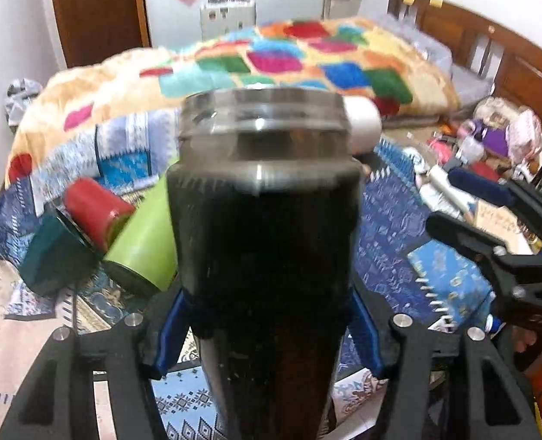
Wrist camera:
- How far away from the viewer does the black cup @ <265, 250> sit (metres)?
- approximately 0.077 m
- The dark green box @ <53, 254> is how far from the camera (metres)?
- approximately 0.201 m
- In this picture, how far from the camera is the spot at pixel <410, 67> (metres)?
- approximately 0.760 m
